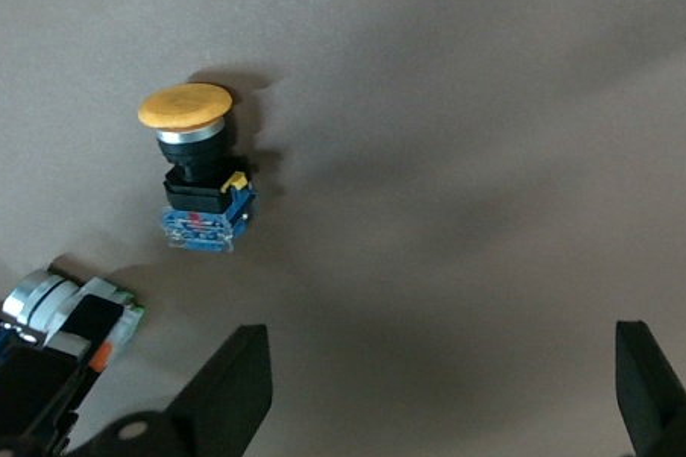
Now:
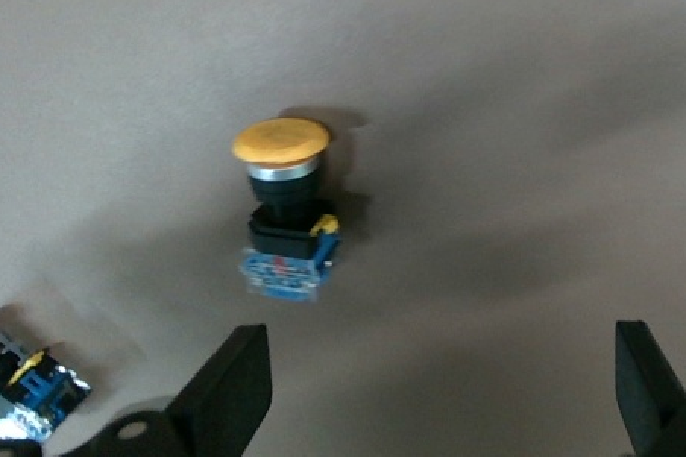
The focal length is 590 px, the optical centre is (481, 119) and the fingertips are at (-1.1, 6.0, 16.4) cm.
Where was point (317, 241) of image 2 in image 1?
[229, 197]
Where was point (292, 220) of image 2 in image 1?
[203, 179]
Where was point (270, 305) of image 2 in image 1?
[191, 257]
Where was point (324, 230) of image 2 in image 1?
[234, 186]
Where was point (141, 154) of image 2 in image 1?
[58, 121]
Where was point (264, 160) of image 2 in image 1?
[167, 125]
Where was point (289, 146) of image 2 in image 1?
[190, 111]
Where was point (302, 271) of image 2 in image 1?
[217, 224]
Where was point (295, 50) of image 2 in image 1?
[195, 18]
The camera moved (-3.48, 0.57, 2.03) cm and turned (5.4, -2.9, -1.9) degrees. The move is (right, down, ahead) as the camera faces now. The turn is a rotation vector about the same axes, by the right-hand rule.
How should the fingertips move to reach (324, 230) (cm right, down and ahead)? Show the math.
In image 1: (234, 186)
Lens distortion: small
Corrected for the turn = (234, 186) rotated by (-5.4, 2.9, 1.9) degrees = (262, 233)
Parallax in x = 262 - 324 = -62 px
Pixels from centre = 262 - 481 = -219 px
Depth = (focal length · move right - pixels from centre · move ahead) / parallax = (590 · (-3.48) - (-219) · 2.03) / (-62) = (-2053.2 - (-444.57)) / (-62) = -1608.63 / (-62) = 25.9 cm
Right of the camera = (x - centre x) · depth / focal length = (324 - 481) · 25.9 / 590 = -6.9 cm
Down from the camera = (y - centre y) · depth / focal length = (230 - 119) · 25.9 / 590 = 4.9 cm
From the fingertips = (right, down, depth) - fingertips = (-6.9, 4.9, 25.9) - (-1.1, 6.0, 16.4) = (-5.8, -1.1, 9.5) cm
Would closing now pinch that exact spot? no
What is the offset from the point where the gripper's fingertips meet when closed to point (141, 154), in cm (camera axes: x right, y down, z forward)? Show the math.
In image 1: (58, 121)
Lens distortion: too large to triangulate
Estimated depth ≈ 28.7 cm
Right of the camera ≈ -16.7 cm
Down from the camera ≈ 1.7 cm
From the fingertips = (right, down, depth) - fingertips = (-16.7, 1.7, 28.7) - (-1.1, 6.0, 16.4) = (-15.6, -4.3, 12.3) cm
Would closing now pinch that exact spot? no
